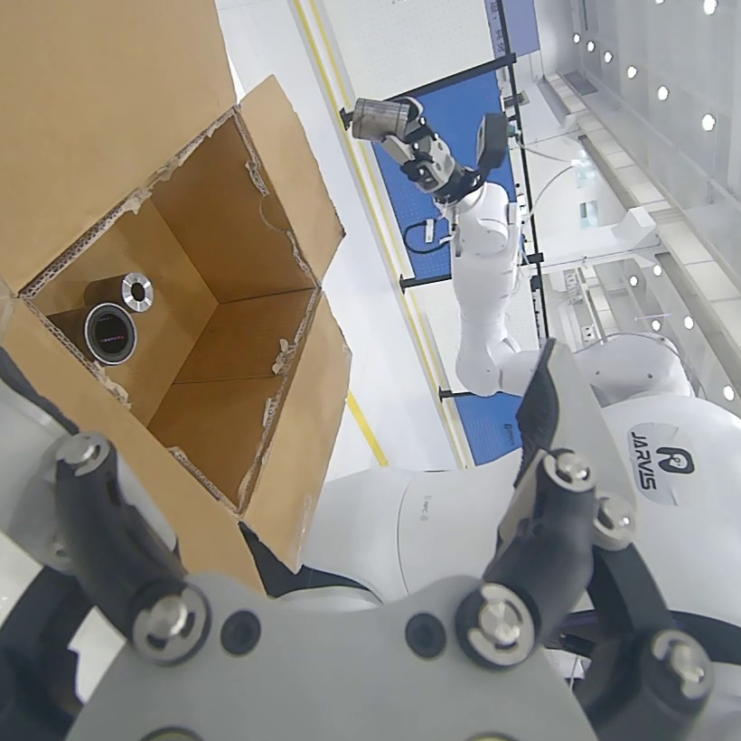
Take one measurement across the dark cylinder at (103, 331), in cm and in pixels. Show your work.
Actual span ~ 5.3 cm
Endpoints: (81, 308), (128, 358)
Span in the image = sqrt((128 - 81)**2 + (358 - 308)**2) = 69 px
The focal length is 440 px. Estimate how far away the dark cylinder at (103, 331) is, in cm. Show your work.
Depth = focal length * actual span / span in the image = 440 * 5.3 / 69 = 33.8 cm
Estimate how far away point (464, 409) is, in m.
3.935
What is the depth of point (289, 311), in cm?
52.3
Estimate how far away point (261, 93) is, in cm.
46.2
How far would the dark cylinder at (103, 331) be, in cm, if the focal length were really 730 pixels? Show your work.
Depth = focal length * actual span / span in the image = 730 * 5.3 / 69 = 56.1 cm
